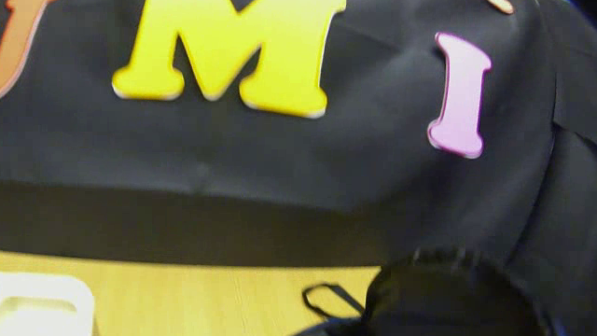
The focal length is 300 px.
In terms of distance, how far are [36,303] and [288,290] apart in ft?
1.404

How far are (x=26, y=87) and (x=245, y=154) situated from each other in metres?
0.380

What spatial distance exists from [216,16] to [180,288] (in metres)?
0.502

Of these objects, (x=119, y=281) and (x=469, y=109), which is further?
(x=469, y=109)

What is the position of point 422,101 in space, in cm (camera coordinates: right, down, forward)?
(23.3, -15.2, 51.9)

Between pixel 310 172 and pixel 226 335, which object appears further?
pixel 310 172

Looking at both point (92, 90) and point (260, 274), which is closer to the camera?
point (92, 90)

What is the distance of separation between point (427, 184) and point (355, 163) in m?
0.168

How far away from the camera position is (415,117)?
1.732ft

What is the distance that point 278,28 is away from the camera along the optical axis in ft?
1.352

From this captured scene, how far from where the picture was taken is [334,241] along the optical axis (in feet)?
1.875

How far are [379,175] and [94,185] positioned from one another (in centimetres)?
49.4

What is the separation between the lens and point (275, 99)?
1.457 feet

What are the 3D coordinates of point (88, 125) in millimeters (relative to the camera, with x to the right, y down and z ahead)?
(-300, -91, 362)

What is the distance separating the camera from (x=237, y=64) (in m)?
0.411

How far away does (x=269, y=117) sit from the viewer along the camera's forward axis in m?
0.450

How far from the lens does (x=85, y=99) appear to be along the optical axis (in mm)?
350

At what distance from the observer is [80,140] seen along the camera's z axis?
1.191 feet

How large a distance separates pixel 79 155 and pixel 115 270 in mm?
249

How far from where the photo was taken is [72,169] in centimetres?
36.9

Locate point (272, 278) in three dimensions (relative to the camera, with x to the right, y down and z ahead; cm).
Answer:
(-4.5, 23.7, 53.0)
